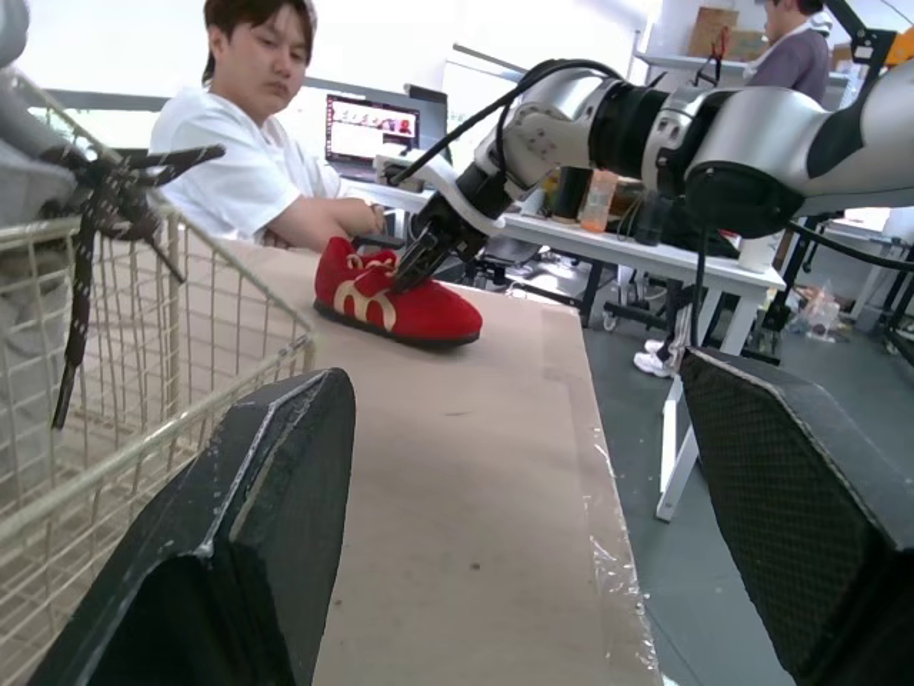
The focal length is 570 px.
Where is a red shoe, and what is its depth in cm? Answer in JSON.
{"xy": [426, 315], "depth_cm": 47.7}
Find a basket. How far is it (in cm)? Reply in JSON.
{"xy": [176, 350], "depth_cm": 27.4}
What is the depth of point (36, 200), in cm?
15.7
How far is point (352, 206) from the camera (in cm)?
112.4
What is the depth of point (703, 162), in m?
0.331
